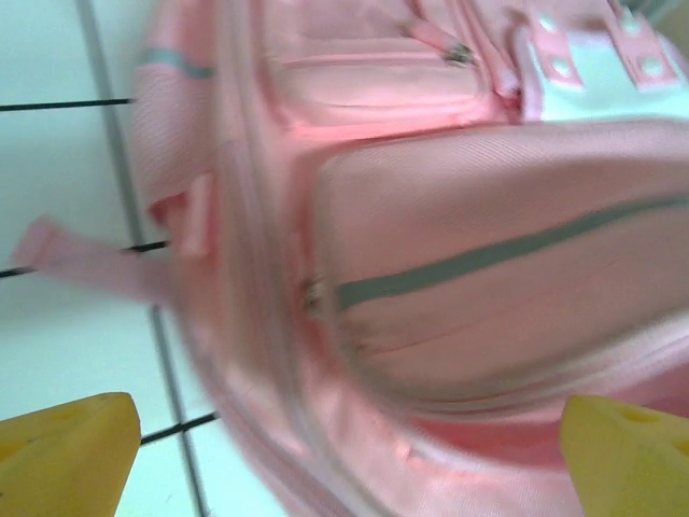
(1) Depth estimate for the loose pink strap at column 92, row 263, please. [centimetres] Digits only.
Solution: 22.7
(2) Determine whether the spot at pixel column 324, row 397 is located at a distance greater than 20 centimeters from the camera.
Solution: No.
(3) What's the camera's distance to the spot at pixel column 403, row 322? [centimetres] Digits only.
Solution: 15.4
